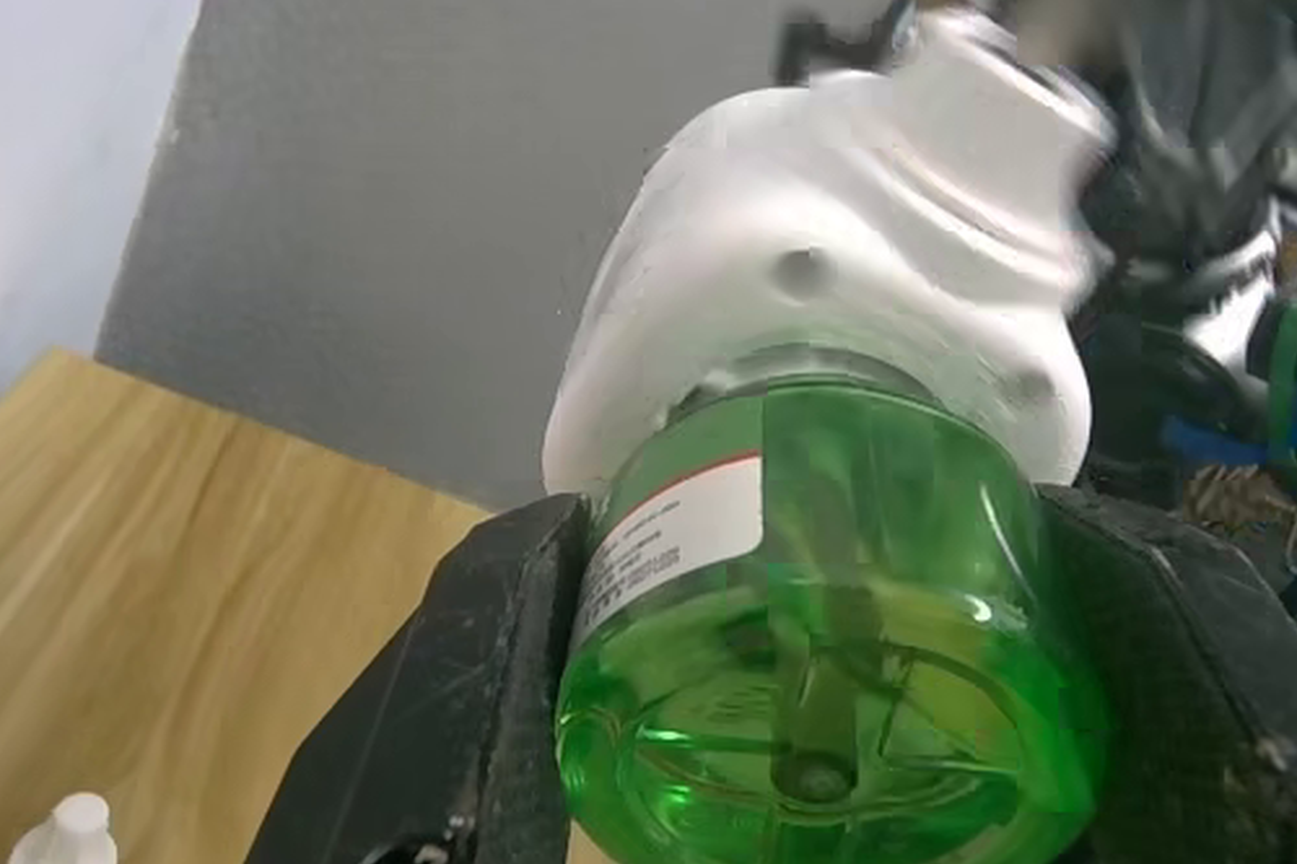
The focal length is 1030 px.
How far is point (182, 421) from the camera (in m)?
0.460
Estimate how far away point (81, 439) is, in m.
0.418
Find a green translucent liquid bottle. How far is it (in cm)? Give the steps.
Position in the image: (833, 660)
Opposite edges: (571, 649), (1075, 649)
Span in pixels = 1075 - 571 = 504 px
True span ≈ 3.7 cm
Depth = focal length * true span / span in pixels = 1030 * 3.7 / 504 = 7.6 cm
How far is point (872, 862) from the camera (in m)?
0.086
